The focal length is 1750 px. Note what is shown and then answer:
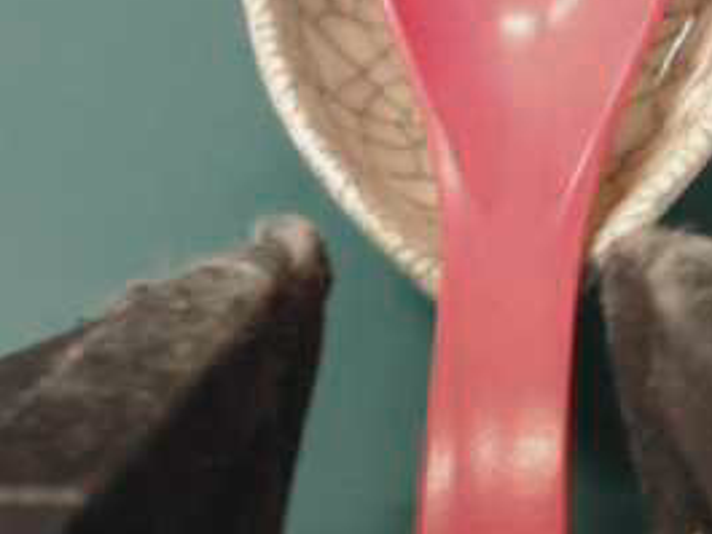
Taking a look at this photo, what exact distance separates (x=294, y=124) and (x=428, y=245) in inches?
0.78

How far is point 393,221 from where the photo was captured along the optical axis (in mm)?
187

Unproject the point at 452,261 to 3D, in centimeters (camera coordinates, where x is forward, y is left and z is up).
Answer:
(18.1, -1.0, 0.1)

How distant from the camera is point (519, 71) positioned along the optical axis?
19.3 cm

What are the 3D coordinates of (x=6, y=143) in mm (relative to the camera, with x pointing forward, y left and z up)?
(222, 43, 15)

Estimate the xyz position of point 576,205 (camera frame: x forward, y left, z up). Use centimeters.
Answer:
(18.3, -2.3, 0.6)

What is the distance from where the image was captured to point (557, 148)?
0.612 feet

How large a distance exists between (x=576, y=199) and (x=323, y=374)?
0.123 ft

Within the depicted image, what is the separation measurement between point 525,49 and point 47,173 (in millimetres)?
63

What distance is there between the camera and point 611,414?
0.20 metres

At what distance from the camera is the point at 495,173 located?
0.610 ft

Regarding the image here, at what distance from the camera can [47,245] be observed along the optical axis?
213mm

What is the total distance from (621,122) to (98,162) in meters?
0.07

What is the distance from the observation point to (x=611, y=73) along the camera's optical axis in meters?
0.19

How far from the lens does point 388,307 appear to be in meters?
0.20

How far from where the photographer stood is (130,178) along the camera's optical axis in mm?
218
